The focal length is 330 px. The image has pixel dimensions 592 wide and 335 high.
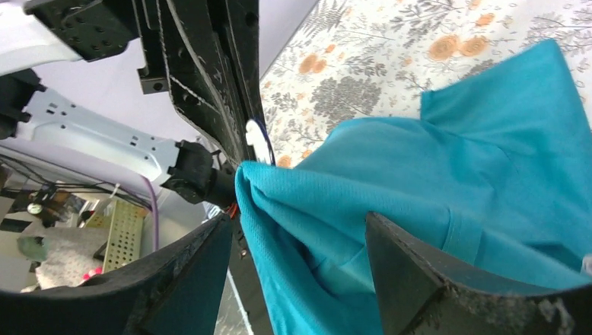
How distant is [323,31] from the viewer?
665mm

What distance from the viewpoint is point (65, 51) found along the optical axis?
29.2 centimetres

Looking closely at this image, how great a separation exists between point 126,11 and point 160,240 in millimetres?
646

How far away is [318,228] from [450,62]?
1.206 feet

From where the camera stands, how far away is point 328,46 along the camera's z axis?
62.8cm

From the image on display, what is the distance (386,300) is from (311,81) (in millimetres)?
552

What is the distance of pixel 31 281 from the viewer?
2.213 meters

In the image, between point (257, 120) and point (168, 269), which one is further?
point (257, 120)

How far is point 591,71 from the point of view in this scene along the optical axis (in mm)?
307

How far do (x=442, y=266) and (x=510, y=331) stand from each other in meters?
0.031

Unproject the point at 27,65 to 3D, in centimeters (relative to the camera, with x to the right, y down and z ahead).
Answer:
(-26.2, -9.9, 32.3)

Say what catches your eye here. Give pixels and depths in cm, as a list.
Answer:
- brooch (259, 135): 16.6 cm

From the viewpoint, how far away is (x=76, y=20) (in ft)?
0.847

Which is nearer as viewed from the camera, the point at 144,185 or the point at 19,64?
the point at 19,64

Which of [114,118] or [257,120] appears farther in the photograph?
[114,118]

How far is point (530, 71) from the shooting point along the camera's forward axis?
331 mm

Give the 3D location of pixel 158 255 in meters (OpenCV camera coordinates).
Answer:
(-0.039, 0.025, 0.094)

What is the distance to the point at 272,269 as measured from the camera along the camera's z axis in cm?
15.8
